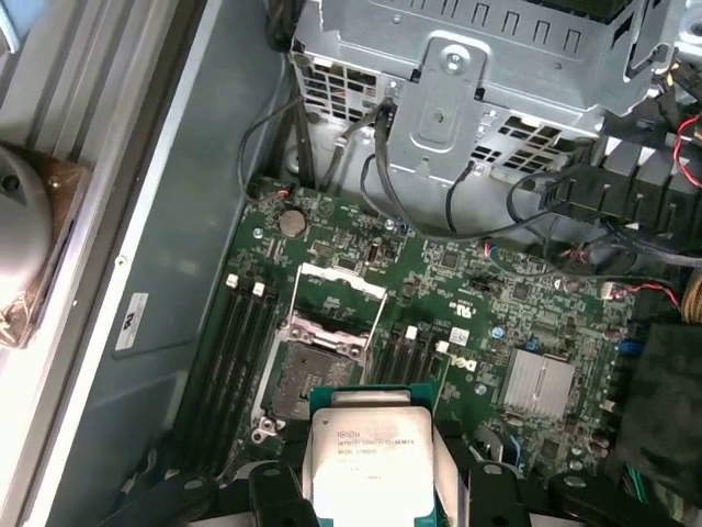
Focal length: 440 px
Would the spot at pixel (x=607, y=307) be more than 50cm from the camera in this shot? Write 1 for yes and 0 for no. 0
What's the 3D distance the cpu cover located at (x=342, y=294) to the spot at pixel (x=27, y=493)? No need to be exact. Close to 21cm.
What's the depth of the cpu cover located at (x=342, y=294) in this frame? No need to be exact. The cpu cover located at (x=342, y=294) sits about 33cm away.
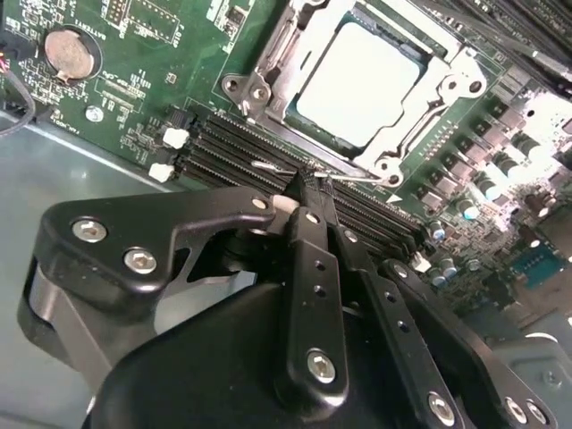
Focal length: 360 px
Would the spot at pixel (x=58, y=250) be more than 3cm from the camera in this shot? Write 1 for yes and 0 for no. 1
What's the 3D distance the spot at pixel (x=497, y=405) to the cpu located at (x=358, y=85)? No need to be exact. Close to 12cm.
What's the depth of the cpu located at (x=358, y=85) in this frame? No need to be exact. The cpu located at (x=358, y=85) sits about 15cm away.
